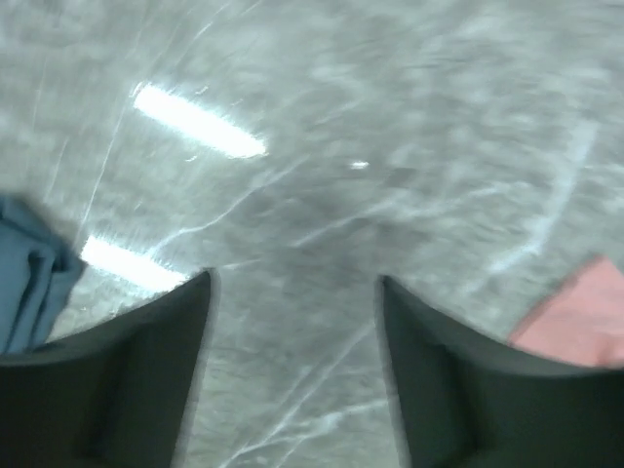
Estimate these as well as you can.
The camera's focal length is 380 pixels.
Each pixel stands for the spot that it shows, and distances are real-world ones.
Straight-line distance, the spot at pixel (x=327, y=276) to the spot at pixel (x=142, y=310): 161 mm.
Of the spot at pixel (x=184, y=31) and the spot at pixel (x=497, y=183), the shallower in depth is the spot at pixel (x=184, y=31).
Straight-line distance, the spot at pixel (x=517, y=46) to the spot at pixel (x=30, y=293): 328 mm.
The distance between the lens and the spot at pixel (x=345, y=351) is 264 mm.
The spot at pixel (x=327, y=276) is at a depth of 253 mm.
